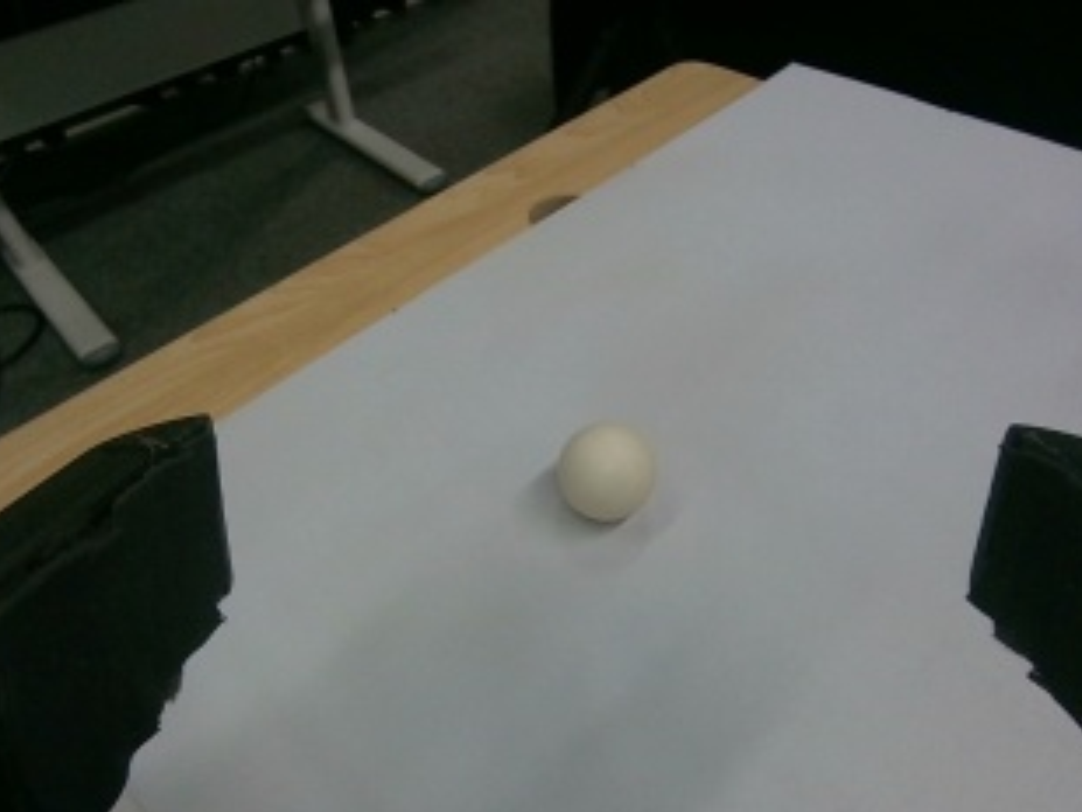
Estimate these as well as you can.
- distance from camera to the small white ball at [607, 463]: 0.299 meters
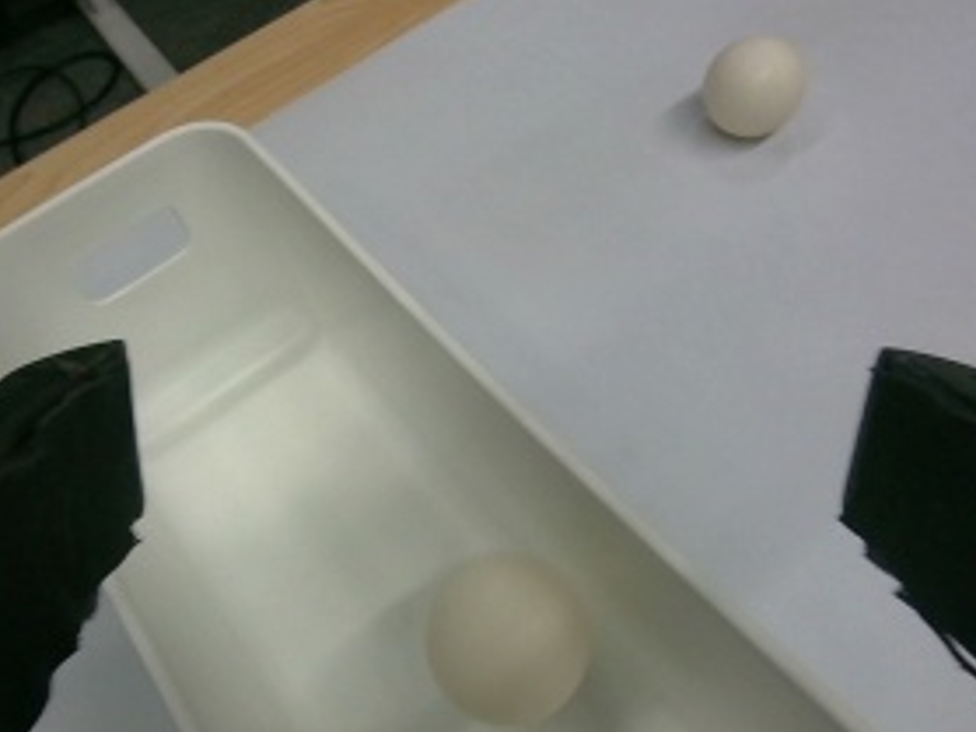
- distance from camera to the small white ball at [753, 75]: 0.303 meters
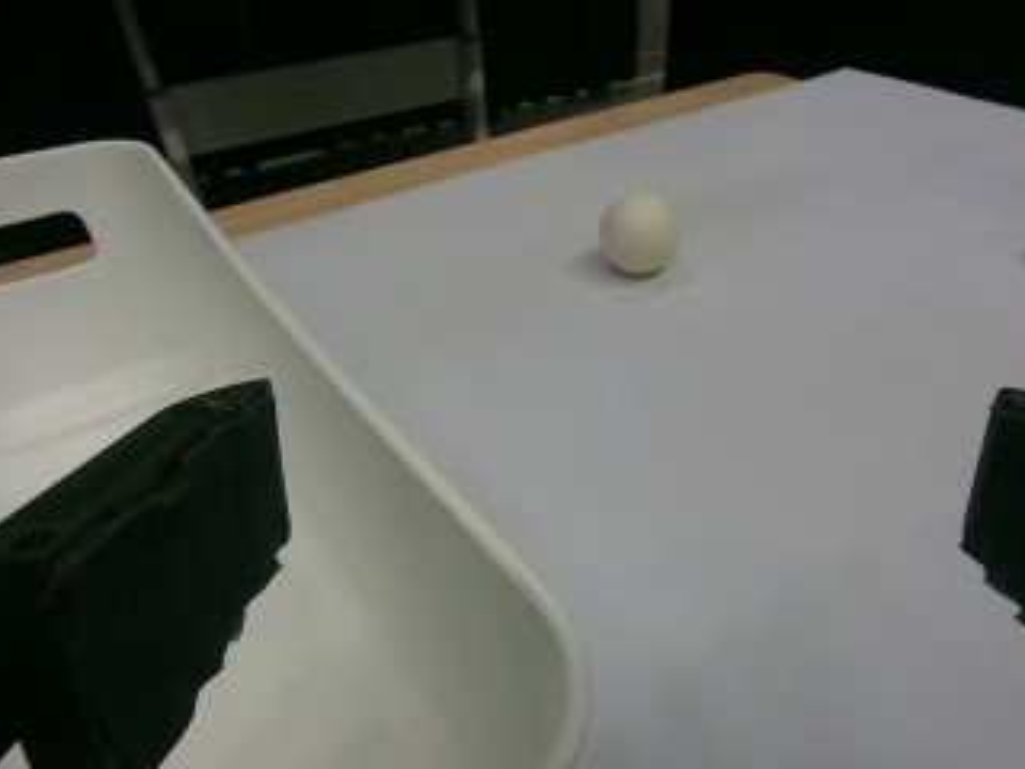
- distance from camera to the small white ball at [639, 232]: 0.340 meters
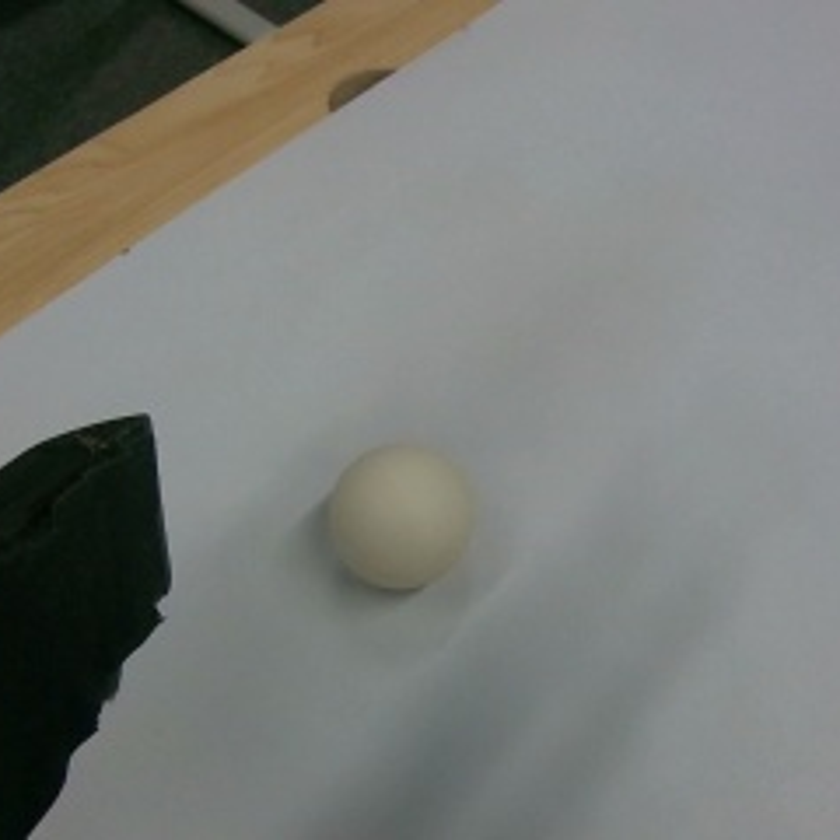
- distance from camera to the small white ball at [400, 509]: 0.199 meters
